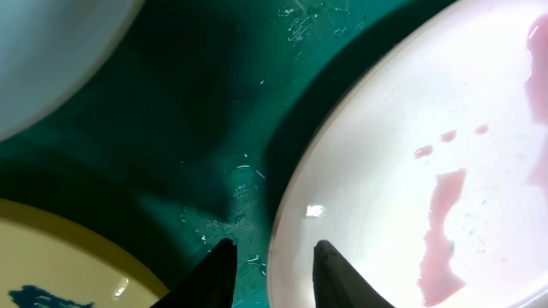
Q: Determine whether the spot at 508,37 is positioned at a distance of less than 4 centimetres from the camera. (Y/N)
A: N
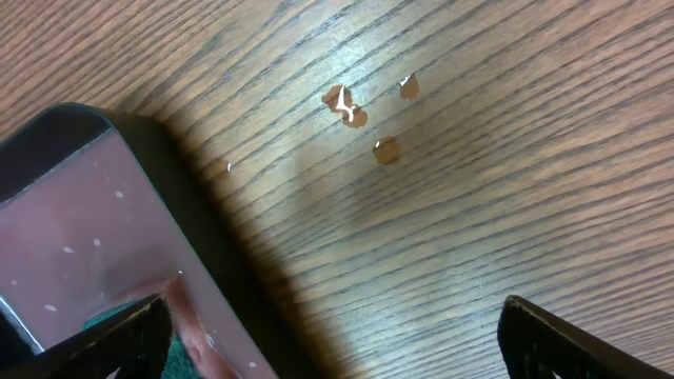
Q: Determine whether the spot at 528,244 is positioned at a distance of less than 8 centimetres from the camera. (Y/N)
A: N
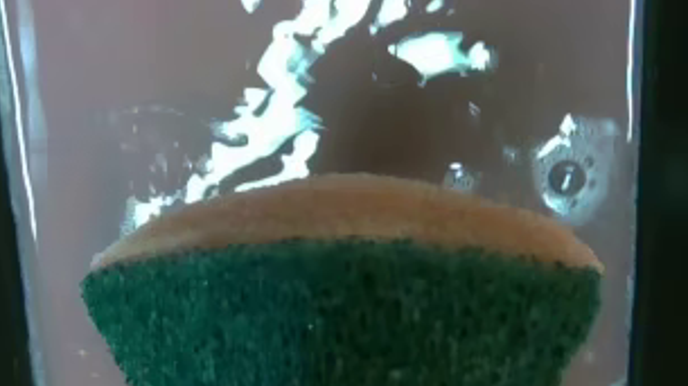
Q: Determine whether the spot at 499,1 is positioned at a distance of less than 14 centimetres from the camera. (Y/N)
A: N
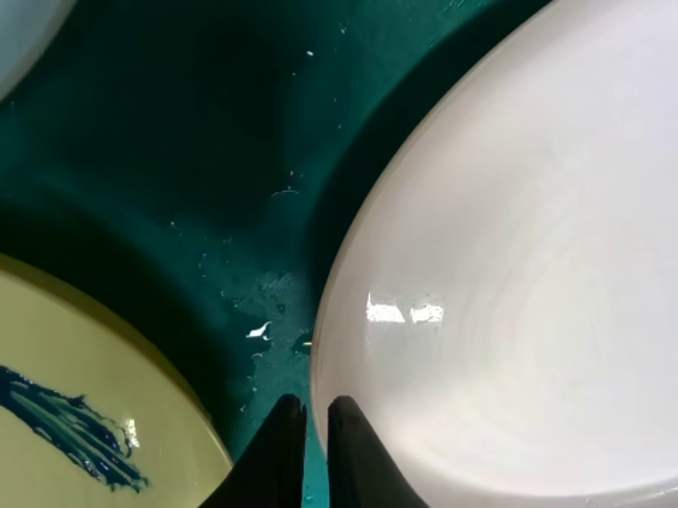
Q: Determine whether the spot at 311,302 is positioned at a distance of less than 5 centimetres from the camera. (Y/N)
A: N
